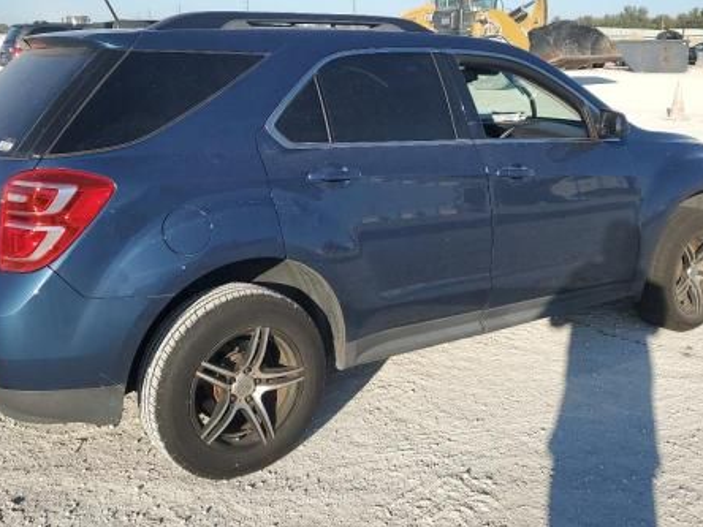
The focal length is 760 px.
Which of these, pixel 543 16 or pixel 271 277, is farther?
pixel 543 16

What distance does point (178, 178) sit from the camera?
9.25 feet

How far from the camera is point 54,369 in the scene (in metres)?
2.74

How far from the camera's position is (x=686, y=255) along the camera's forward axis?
4.65 meters

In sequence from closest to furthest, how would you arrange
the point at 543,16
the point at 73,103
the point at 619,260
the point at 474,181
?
the point at 73,103 → the point at 474,181 → the point at 619,260 → the point at 543,16

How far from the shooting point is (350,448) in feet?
11.2

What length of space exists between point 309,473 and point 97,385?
962mm

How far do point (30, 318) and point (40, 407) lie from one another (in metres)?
0.37

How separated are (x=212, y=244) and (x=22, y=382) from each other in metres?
0.84

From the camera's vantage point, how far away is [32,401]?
2.79 m

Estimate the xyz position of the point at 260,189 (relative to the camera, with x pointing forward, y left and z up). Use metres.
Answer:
(2.98, 0.36, 0.30)

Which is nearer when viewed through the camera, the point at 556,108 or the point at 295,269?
the point at 295,269

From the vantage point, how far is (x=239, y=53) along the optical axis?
3118 millimetres

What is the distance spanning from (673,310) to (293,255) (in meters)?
2.69

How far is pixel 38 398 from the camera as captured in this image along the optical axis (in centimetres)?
278

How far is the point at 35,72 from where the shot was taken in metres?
3.10

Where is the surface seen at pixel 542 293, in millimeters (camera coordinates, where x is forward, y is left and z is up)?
(4005, -1003, -156)

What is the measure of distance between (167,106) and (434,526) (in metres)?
1.90

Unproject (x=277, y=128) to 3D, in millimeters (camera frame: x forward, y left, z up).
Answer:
(3094, 305, 557)

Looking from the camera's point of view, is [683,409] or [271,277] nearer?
[271,277]

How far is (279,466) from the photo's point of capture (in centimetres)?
327

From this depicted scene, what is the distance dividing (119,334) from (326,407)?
4.32 feet

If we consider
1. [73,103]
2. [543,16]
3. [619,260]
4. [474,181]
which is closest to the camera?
[73,103]
